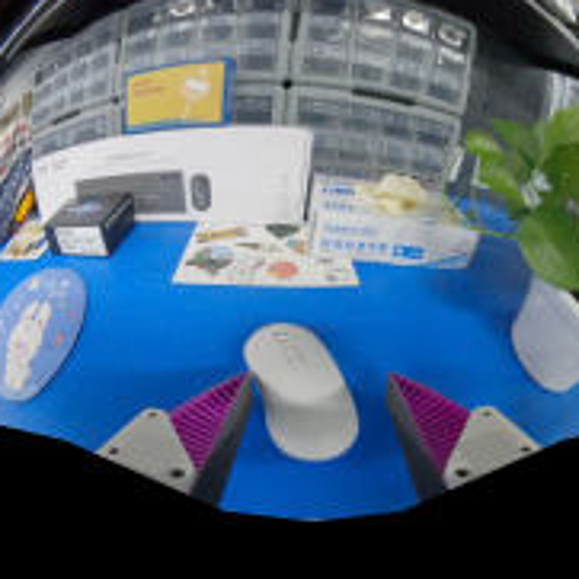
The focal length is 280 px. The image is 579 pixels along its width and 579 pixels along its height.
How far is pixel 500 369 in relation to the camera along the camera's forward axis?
8.41 inches

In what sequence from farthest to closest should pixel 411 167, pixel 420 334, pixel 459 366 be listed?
pixel 411 167 → pixel 420 334 → pixel 459 366

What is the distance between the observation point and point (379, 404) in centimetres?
19.9

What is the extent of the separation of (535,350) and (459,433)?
0.216 meters

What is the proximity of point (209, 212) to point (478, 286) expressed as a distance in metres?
0.385

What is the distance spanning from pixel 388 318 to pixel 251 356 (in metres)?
0.143

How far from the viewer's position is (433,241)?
308 mm

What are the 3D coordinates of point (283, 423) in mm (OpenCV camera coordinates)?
(-6, 89, 171)

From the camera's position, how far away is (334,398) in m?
0.179

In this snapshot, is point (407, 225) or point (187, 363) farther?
point (407, 225)

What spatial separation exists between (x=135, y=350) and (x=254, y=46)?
0.393 meters

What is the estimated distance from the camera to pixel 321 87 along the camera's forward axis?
1.018ft

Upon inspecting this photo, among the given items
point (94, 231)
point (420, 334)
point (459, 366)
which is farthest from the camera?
point (94, 231)

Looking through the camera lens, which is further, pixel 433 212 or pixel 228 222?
pixel 228 222

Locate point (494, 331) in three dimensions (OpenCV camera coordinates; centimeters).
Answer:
(23.0, 5.3, 25.3)

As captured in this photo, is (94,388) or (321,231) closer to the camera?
(94,388)

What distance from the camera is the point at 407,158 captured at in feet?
1.231

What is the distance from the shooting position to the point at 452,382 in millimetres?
210

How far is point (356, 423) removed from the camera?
17.3cm

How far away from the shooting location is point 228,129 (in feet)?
0.978

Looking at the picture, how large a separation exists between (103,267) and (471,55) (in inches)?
24.31

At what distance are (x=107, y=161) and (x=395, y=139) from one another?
438mm

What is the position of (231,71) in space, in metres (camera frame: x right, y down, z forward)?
(-0.088, -0.295, 0.293)
